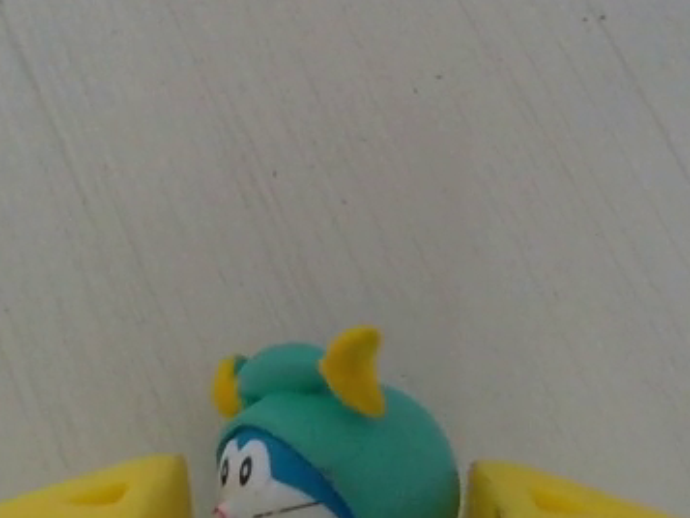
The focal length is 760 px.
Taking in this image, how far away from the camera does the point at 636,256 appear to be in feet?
0.385

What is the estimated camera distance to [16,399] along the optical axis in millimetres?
101

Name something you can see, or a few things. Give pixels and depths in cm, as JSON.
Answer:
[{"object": "teal-topped figurine", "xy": [337, 499], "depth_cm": 7.9}]

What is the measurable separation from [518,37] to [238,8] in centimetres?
4.6

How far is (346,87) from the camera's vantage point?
0.388 feet

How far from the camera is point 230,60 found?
0.117m

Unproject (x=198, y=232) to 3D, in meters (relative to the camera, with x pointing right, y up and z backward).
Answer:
(-0.021, 0.004, -0.110)

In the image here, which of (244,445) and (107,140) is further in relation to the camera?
(107,140)

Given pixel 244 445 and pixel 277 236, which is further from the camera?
pixel 277 236

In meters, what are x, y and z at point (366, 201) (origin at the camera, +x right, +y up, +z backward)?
(0.003, 0.009, -0.114)

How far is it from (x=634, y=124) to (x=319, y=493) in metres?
0.080

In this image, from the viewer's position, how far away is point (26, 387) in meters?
0.102

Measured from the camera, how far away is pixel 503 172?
0.118m

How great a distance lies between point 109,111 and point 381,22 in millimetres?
45

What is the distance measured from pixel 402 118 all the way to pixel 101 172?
1.83 inches

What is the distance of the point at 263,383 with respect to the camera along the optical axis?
0.294 feet

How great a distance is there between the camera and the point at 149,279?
107mm
